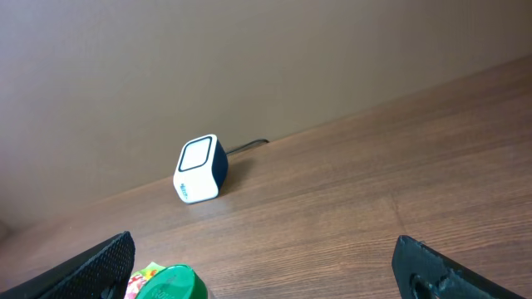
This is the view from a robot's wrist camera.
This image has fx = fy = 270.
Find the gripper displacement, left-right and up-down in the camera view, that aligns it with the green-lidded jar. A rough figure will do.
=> left by 78 mm and down by 137 mm
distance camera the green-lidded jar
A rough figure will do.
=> 238 mm
